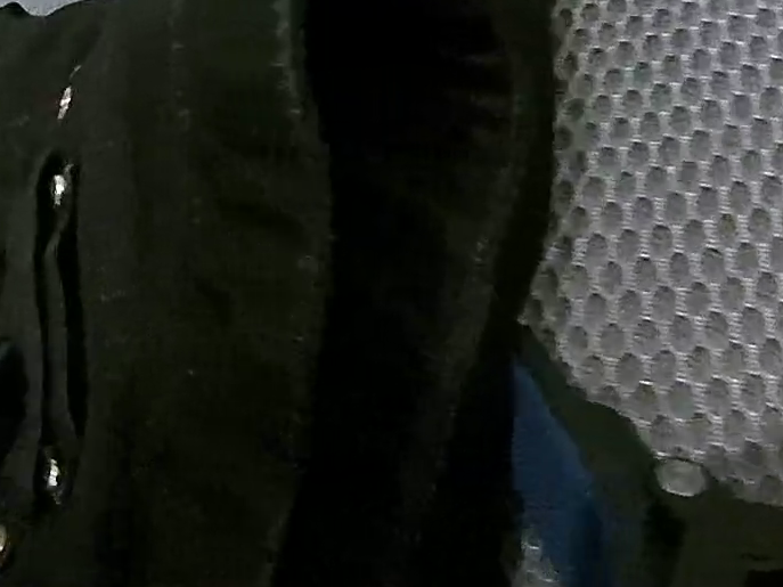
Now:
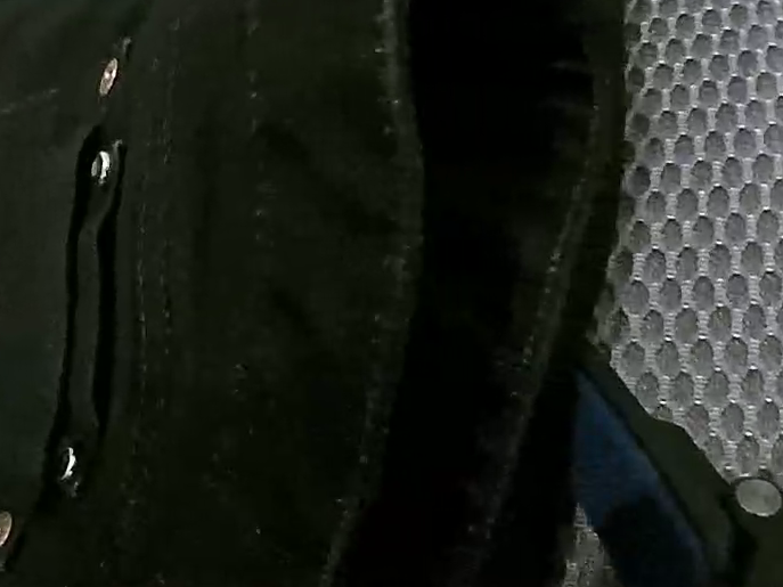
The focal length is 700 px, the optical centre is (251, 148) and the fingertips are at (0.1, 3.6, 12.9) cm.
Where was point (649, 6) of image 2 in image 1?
out of view
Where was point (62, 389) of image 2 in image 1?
[43, 399]
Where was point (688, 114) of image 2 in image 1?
[623, 97]
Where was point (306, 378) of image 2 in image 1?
[239, 377]
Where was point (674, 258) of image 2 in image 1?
[614, 241]
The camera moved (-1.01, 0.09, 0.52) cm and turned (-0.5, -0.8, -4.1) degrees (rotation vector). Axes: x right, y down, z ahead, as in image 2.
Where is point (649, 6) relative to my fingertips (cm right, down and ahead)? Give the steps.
Same point in image 1: out of view, so can't triangulate
Estimated depth ≈ 13.5 cm
Right of the camera ≈ 8.8 cm
Down from the camera ≈ -3.2 cm
Offset = (right, down, depth) − fingertips = (8.8, -3.2, 13.5) − (0.1, 3.6, 12.9) = (8.7, -6.8, 0.6) cm
Between the fingers? no
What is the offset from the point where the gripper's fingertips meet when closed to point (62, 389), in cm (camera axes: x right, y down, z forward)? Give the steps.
Same point in image 1: (43, 399)
Lens distortion: too large to triangulate
Estimated depth ≈ 14.6 cm
Right of the camera ≈ -4.2 cm
Down from the camera ≈ 5.4 cm
Offset = (right, down, depth) − fingertips = (-4.2, 5.4, 14.6) − (0.1, 3.6, 12.9) = (-4.3, 1.8, 1.7) cm
Between the fingers? no
